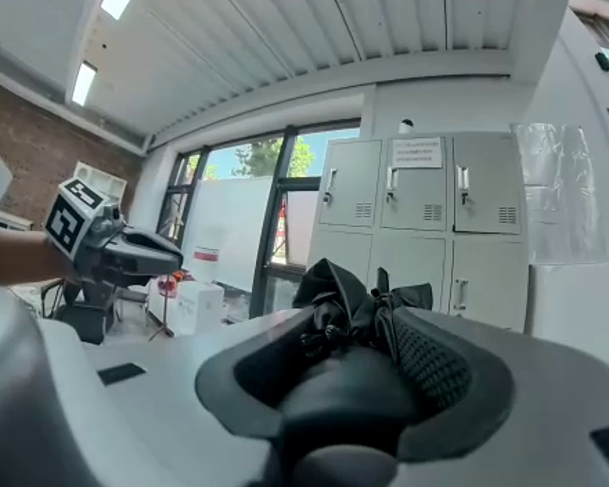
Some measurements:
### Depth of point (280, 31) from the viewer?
I'd say 49.6 in.

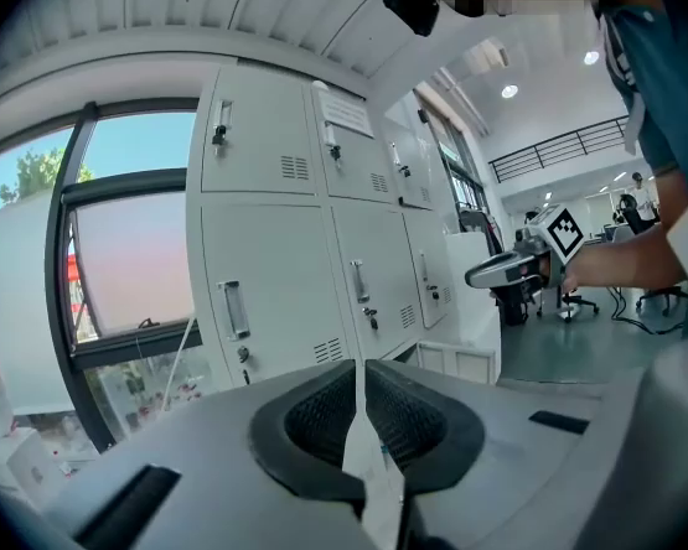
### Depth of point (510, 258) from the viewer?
I'd say 8.6 in.

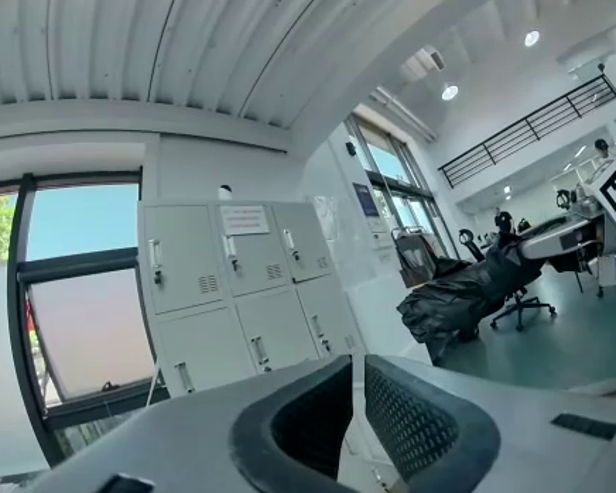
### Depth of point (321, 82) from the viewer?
I'd say 65.9 in.

